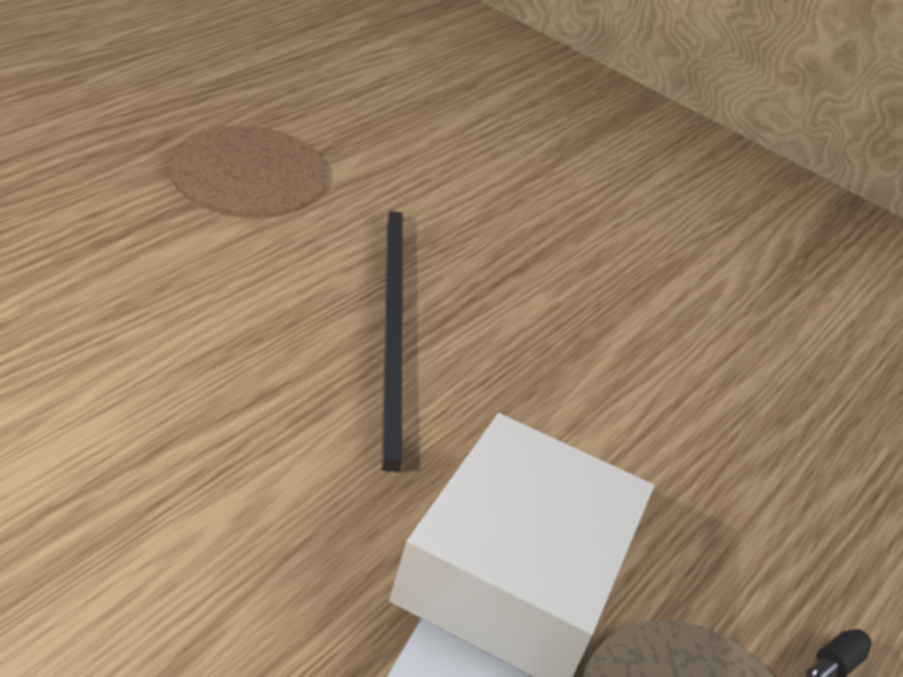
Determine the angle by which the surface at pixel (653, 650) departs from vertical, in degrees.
Approx. 90°.
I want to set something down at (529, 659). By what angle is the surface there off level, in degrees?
Approx. 81°.
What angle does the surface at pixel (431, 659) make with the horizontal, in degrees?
Approx. 0°.
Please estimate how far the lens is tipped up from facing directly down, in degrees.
Approx. 48°.
